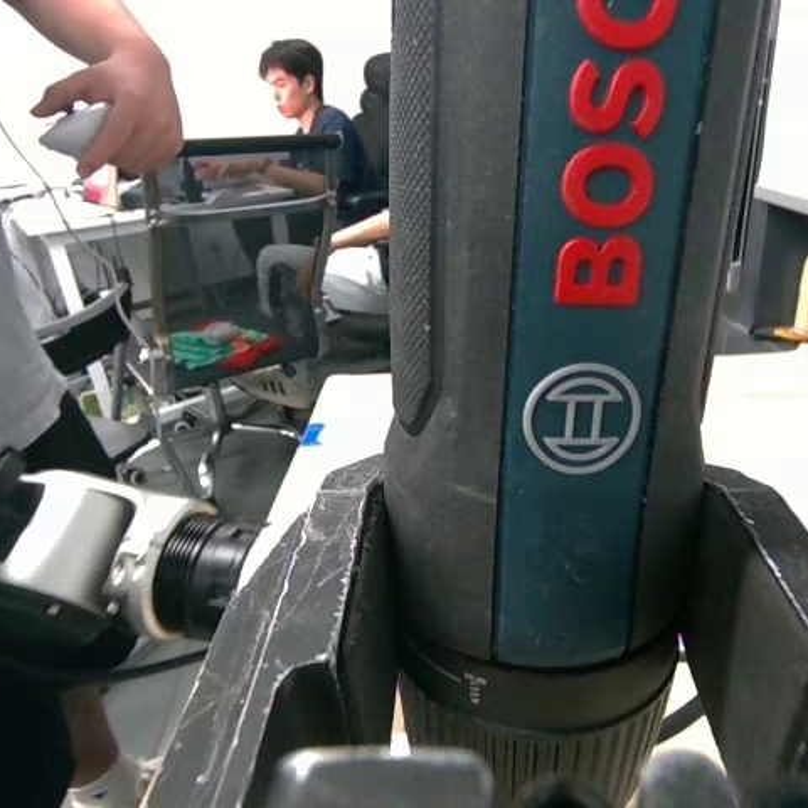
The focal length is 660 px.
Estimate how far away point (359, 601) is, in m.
0.064
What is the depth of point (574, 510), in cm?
6.8
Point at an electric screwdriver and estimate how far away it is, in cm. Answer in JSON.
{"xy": [573, 135], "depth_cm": 5.8}
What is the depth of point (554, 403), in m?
0.064
